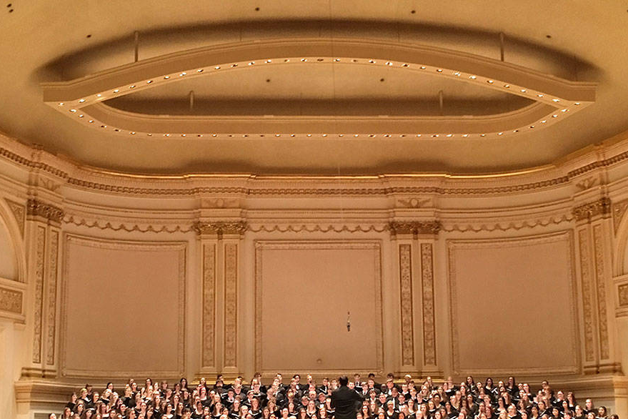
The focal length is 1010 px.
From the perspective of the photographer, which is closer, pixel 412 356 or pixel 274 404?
pixel 274 404

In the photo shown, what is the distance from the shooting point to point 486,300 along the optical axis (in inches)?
720

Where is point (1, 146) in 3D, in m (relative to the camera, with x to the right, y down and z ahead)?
(-4.76, -0.96, 15.47)

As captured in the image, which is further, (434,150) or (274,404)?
(434,150)

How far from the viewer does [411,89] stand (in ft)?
57.7

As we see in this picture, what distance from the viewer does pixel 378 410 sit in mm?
14891

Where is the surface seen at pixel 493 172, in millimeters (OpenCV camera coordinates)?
(3314, -680, 18605)

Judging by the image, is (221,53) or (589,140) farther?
(589,140)

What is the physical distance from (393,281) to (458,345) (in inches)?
64.2

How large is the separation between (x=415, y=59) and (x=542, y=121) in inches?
127

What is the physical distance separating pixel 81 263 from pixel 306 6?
619cm

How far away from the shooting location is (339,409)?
12.3 metres

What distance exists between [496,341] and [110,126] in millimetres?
7737

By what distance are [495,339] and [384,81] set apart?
198 inches

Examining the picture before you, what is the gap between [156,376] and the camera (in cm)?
1793

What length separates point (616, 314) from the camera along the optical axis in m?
16.4

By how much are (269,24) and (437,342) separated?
21.5ft

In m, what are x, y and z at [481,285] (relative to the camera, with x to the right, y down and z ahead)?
(3.03, 1.38, 18.34)

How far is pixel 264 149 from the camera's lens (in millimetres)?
18694

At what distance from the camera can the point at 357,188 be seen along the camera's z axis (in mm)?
18690

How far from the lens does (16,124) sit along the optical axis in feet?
53.6
